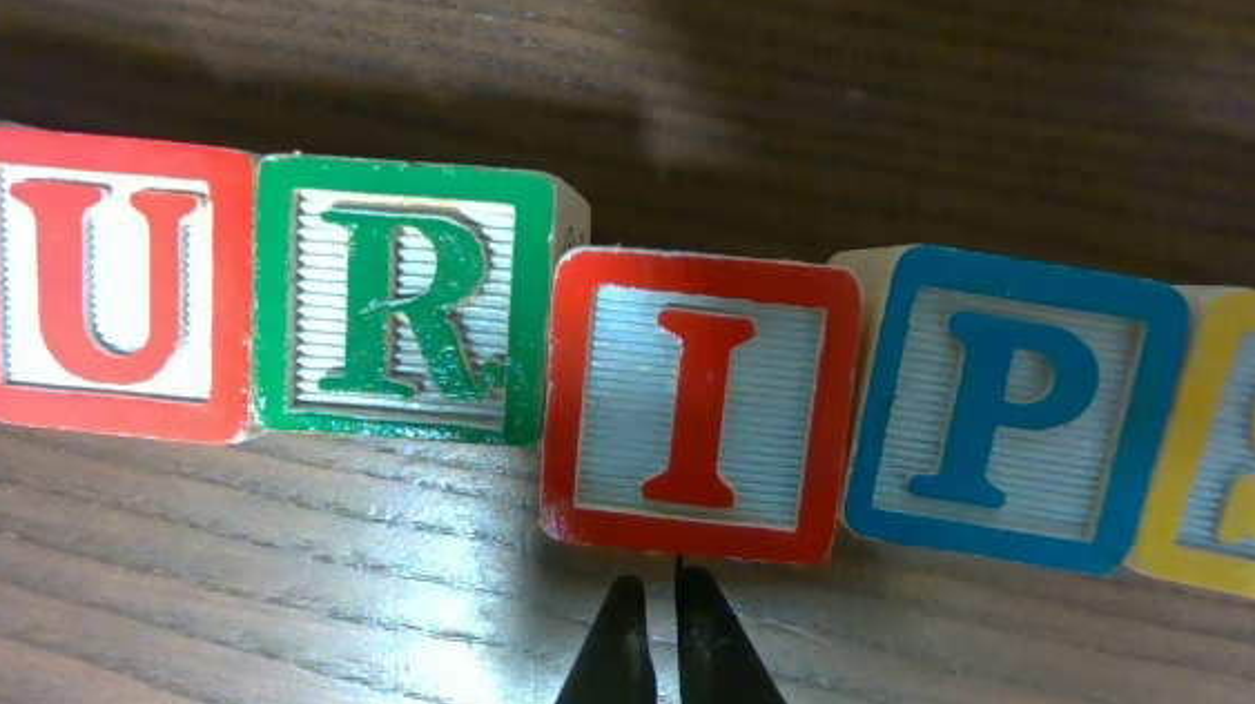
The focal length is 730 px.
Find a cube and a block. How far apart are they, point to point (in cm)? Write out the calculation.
Cube: pixel (409, 250), depth ~ 7.0 cm
Block: pixel (705, 341), depth ~ 6.9 cm
Difference across the image ~ 3.0 cm
Depth difference = 7.0 - 6.9 = 0.1 cm
Distance = sqrt(difference across the image**2 + depth difference**2) = sqrt(3.0**2 + 0.1**2) = 3.0 cm
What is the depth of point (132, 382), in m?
0.07
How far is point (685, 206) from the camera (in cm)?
9.8
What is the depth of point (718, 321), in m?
0.07
